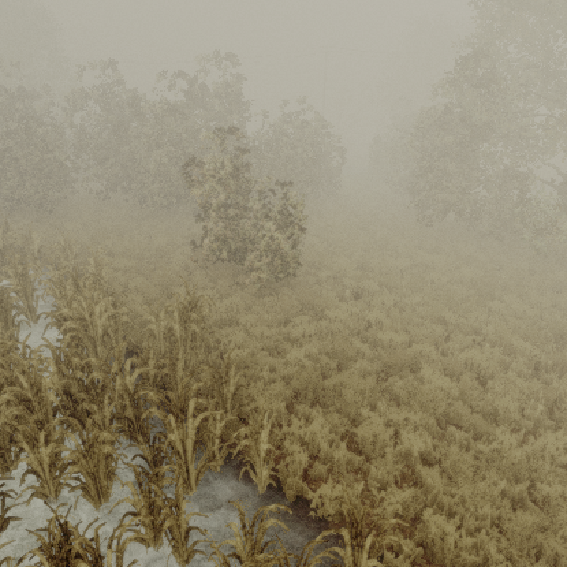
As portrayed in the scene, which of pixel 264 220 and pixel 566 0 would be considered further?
pixel 566 0

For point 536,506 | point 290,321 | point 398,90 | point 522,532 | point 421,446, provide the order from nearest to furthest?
point 522,532 < point 536,506 < point 421,446 < point 290,321 < point 398,90

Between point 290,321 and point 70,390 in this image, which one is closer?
point 70,390

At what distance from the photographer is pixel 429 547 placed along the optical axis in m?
5.56

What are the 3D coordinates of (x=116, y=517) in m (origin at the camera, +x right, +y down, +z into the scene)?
(-2.28, 3.16, 6.24)

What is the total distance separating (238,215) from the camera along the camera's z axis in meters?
13.2

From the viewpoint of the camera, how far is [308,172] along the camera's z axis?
22.2m

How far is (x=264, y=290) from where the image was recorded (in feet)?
41.1

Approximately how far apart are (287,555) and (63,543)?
268cm

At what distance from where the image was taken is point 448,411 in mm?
7880

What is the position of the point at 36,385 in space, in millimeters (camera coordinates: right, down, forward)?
(-3542, 1443, 6402)

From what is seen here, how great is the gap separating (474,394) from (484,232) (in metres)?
11.4

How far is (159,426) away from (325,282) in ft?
23.7

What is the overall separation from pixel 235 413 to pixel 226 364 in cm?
96

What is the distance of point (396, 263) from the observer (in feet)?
47.4

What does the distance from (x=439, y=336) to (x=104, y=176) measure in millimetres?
18077

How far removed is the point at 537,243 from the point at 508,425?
30.1 feet

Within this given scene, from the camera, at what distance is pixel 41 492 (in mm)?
6201

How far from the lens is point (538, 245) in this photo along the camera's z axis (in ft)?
50.0

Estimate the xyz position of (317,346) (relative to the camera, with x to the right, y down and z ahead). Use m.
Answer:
(0.76, 1.35, 9.80)

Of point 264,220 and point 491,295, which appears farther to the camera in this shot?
point 491,295

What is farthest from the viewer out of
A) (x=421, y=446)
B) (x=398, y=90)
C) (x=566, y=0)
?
(x=398, y=90)

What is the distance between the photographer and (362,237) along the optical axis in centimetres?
1790
